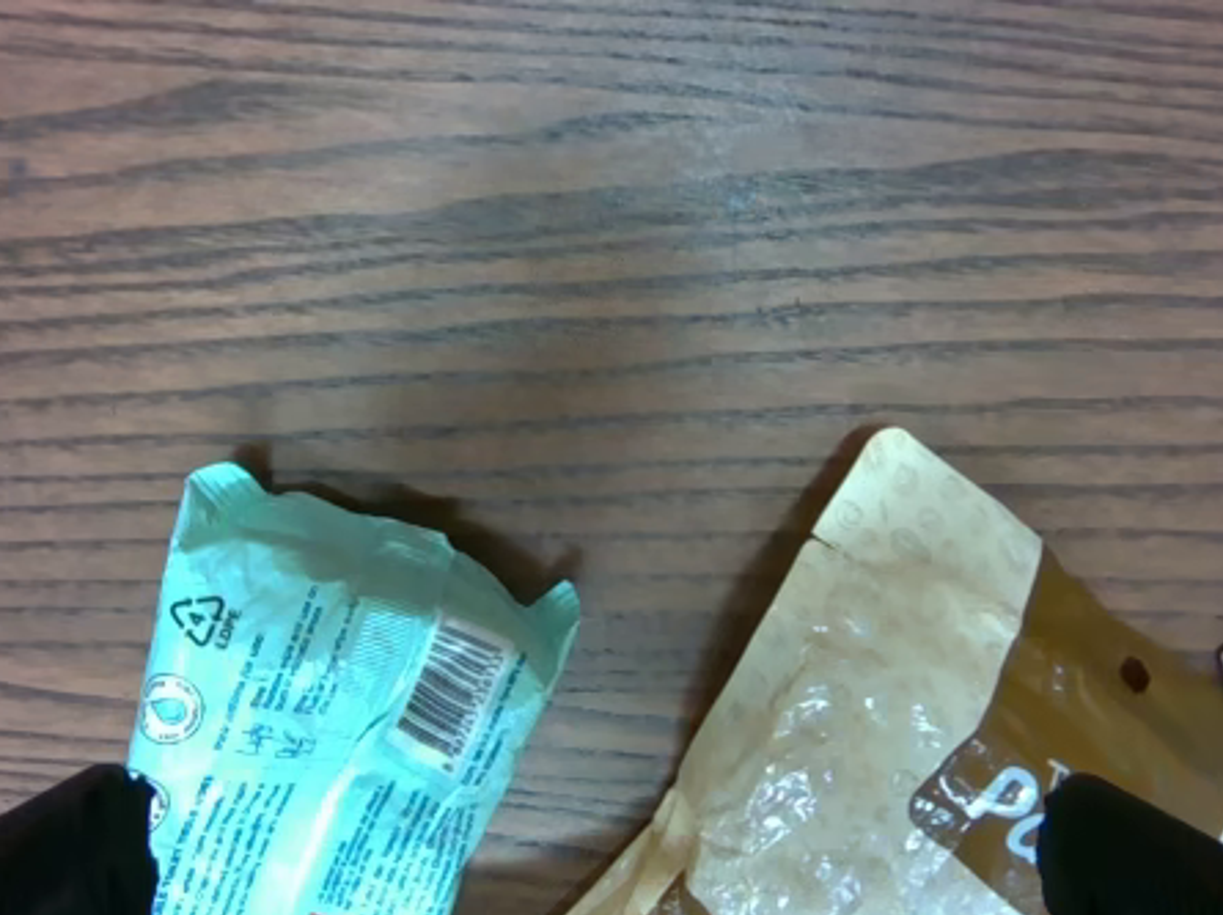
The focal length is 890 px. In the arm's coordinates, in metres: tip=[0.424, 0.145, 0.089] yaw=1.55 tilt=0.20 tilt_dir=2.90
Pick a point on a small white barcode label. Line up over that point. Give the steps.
Small white barcode label: at (468, 655)
Spot straight below the gripper: (597, 555)
Offset right in the image ~ -0.024 m
Offset up in the image ~ -0.013 m
Image right, in the arm's axes = (cos(yaw), sin(yaw)) = (cos(1.55), sin(1.55)) = (0.021, 1.000)
Image up, in the arm's axes = (-sin(yaw), cos(yaw)) = (-1.000, 0.021)
Move = offset right * image right + offset up * image up = -0.024 * (0.021, 1.000) + (-0.013) * (-1.000, 0.021) = (0.012, -0.024) m
Goal = tip + move = (0.424, 0.145) + (0.012, -0.024) = (0.436, 0.121) m
Distance to move = sqrt(0.012**2 + (-0.024)**2) = 0.027 m
Lined up already (within 0.02 m)? 0.027 >= 0.02, so no
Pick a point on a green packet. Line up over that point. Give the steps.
Green packet: at (353, 660)
Spot straight below the gripper: (597, 555)
Offset right in the image ~ -0.046 m
Offset up in the image ~ -0.014 m
Image right, in the arm's axes = (cos(yaw), sin(yaw)) = (cos(1.55), sin(1.55)) = (0.021, 1.000)
Image up, in the arm's axes = (-sin(yaw), cos(yaw)) = (-1.000, 0.021)
Move = offset right * image right + offset up * image up = -0.046 * (0.021, 1.000) + (-0.014) * (-1.000, 0.021) = (0.013, -0.046) m
Goal = tip + move = (0.424, 0.145) + (0.013, -0.046) = (0.437, 0.099) m
Distance to move = sqrt(0.013**2 + (-0.046)**2) = 0.048 m
Lined up already (within 0.02 m)? 0.048 >= 0.02, so no
